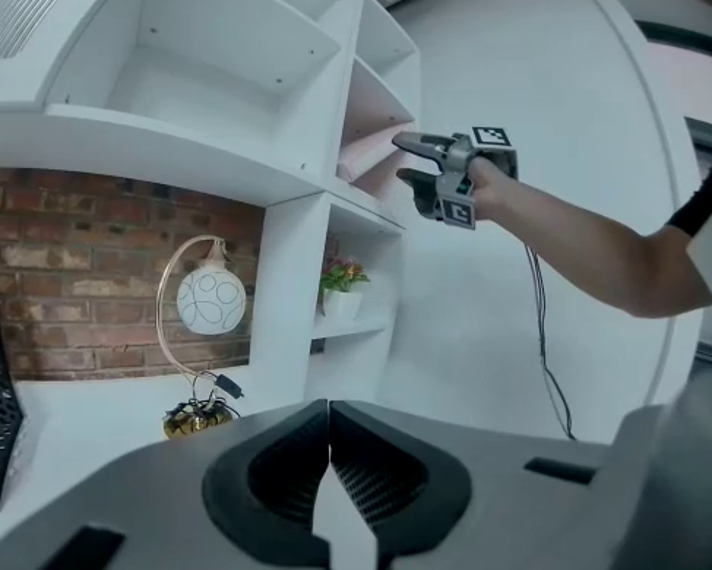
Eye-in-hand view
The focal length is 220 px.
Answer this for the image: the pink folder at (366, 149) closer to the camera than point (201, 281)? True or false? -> False
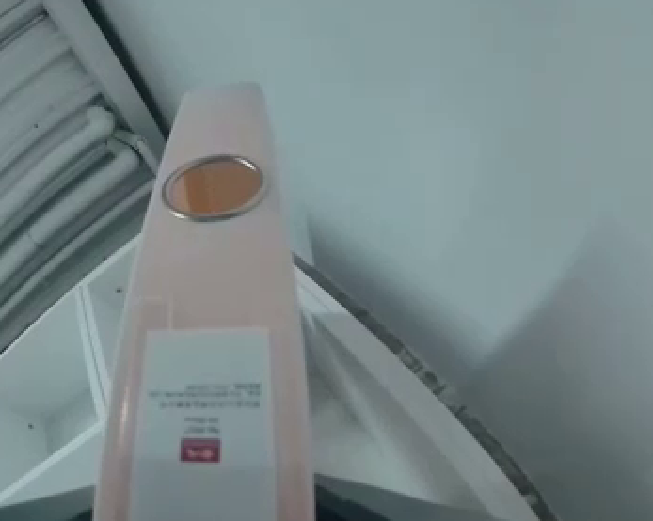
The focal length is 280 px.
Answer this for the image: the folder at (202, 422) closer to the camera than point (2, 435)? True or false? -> True
